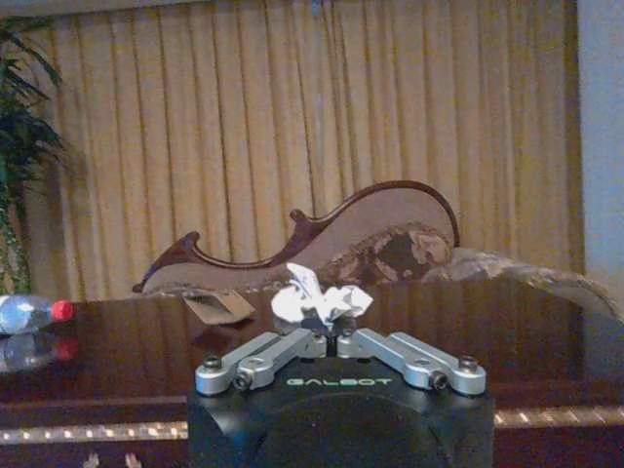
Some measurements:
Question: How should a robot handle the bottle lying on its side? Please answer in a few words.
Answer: Grip its body gently and prevent rolling.

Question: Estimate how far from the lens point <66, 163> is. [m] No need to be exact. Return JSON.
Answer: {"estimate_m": 2.5}

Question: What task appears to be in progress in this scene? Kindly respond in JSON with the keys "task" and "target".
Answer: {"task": "apparently picking up or holding an item with the gripper", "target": "crumpled white item, possibly tissue or paper"}

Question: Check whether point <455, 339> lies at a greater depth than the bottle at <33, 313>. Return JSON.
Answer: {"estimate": false}

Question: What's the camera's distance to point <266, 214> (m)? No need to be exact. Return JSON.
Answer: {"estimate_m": 2.5}

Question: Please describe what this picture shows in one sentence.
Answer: A black and silver gripper labelled "GALBOT" faces a crumpled white item on a dark, glossy wooden surface, with a bottle lying to the left, a small tan object nearby, and an ornate wood-trimmed piece of furniture in front of beige curtains.

